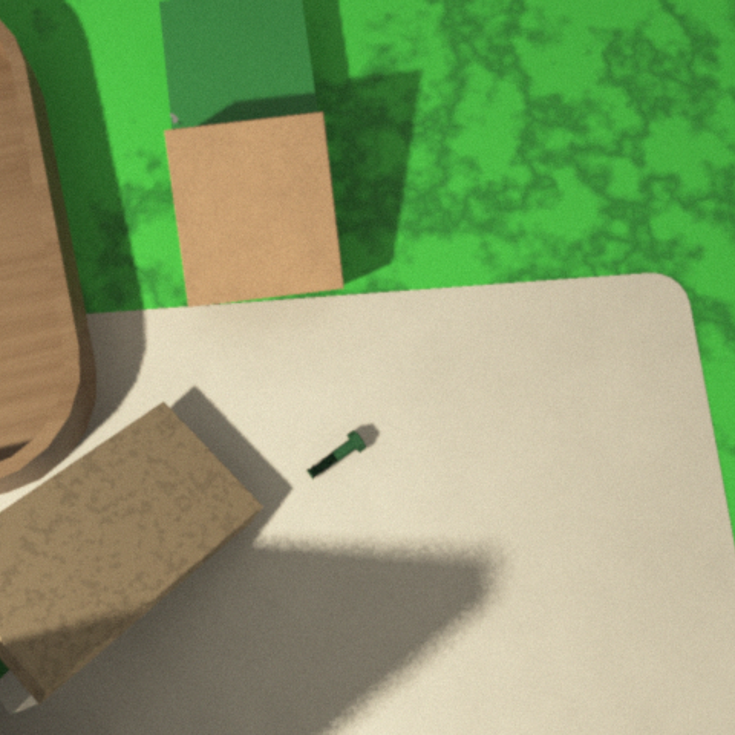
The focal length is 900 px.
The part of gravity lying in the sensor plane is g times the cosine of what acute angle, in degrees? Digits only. 76
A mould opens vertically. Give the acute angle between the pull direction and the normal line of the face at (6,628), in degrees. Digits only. 29
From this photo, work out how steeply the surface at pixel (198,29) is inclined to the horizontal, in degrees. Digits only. 0
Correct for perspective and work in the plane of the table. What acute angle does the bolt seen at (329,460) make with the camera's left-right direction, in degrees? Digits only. 36
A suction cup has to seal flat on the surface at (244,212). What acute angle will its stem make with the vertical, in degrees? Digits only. 20
